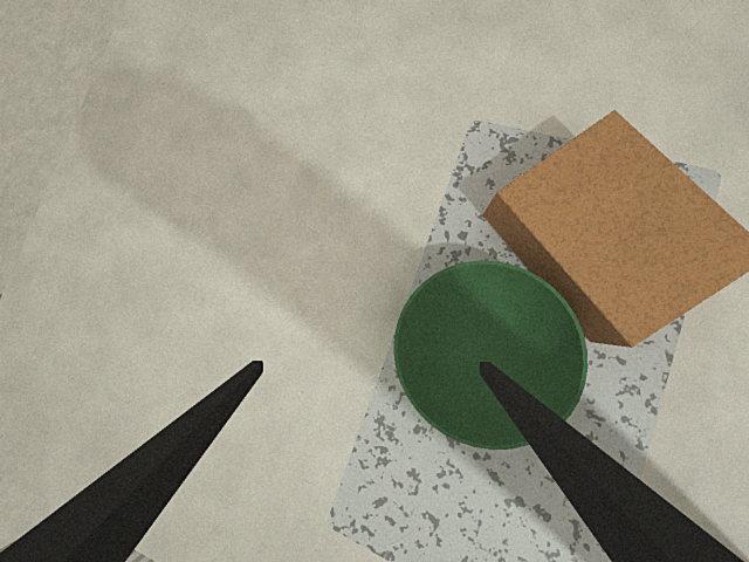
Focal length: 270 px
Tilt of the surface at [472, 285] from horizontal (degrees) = 48 degrees
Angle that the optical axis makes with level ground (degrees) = 78 degrees
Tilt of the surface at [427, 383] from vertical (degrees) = 42 degrees
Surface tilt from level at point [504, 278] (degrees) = 61 degrees
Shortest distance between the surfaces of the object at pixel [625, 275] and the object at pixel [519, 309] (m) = 0.011 m
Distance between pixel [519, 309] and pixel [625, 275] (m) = 0.073 m
